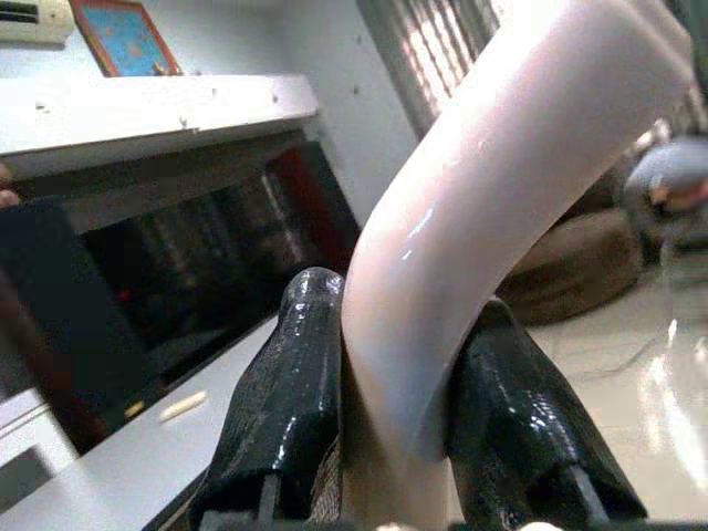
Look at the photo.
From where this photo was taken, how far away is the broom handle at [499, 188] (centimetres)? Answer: The broom handle at [499, 188] sits about 6.1 cm away.
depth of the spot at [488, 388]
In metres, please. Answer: Looks like 0.060 m.
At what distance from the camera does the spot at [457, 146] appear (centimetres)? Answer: Estimated at 6.3 cm.
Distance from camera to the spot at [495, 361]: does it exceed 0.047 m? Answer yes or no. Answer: Yes.
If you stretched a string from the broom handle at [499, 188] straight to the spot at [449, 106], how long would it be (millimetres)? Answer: It comes to 16 mm.
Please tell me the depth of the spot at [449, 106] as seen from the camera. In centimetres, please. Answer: 6.9 cm.
